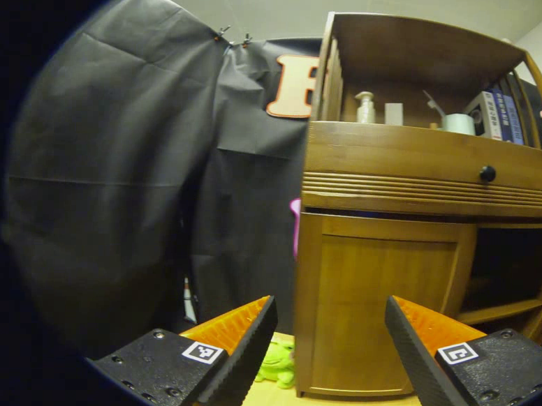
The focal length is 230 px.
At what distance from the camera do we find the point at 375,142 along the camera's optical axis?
27.8cm

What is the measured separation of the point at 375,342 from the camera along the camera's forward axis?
0.299m

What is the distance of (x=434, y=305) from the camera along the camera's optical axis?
0.258 metres

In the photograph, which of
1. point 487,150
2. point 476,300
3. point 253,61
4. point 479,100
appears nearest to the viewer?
point 487,150

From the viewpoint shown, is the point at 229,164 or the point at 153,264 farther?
the point at 229,164

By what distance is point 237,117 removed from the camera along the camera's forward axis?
72.9 centimetres

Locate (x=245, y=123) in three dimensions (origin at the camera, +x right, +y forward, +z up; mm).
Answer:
(-101, 733, 307)

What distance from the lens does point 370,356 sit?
30.6cm

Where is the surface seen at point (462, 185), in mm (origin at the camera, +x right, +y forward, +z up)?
(269, 231, 27)

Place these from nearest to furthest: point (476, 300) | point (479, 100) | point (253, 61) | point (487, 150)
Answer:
point (487, 150)
point (476, 300)
point (479, 100)
point (253, 61)

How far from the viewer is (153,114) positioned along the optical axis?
505 millimetres

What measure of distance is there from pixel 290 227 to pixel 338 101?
48.2 centimetres

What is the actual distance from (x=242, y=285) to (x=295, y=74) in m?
0.907

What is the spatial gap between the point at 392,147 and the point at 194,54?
2.415ft

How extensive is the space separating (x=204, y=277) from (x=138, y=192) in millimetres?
376

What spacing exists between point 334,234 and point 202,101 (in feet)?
2.122

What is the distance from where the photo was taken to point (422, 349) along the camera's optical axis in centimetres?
6.3

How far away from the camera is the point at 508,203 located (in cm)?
19.6

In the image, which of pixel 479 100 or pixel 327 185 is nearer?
pixel 327 185

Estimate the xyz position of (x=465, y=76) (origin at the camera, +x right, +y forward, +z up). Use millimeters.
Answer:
(582, 395, 478)

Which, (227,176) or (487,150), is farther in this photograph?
(227,176)

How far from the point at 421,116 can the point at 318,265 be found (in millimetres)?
627

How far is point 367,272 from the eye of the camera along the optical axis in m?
0.296
